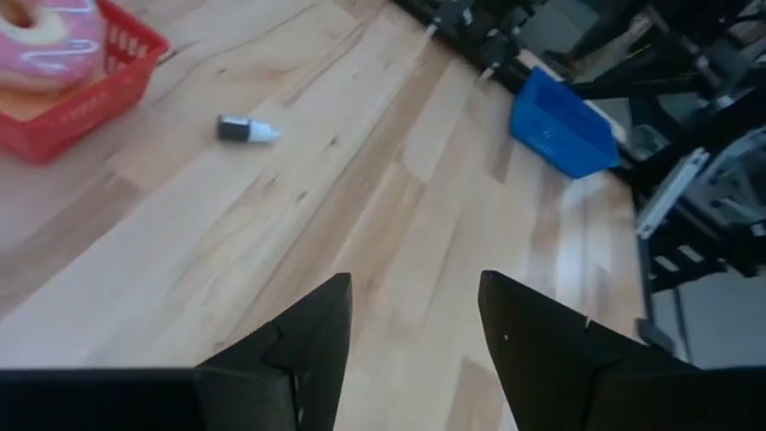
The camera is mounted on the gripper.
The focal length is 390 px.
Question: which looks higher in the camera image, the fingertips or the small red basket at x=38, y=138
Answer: the small red basket at x=38, y=138

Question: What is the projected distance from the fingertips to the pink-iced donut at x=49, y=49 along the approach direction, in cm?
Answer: 13.7

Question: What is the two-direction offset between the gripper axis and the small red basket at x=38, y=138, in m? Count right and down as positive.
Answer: [-0.208, -0.024]

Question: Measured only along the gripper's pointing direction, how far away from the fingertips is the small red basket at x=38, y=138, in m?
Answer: 0.124

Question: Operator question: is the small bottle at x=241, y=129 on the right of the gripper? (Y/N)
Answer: N

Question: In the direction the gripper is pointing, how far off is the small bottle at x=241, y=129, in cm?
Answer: 21.9

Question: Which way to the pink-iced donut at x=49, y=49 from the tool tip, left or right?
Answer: left

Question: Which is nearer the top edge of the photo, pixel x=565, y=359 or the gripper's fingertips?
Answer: the gripper's fingertips

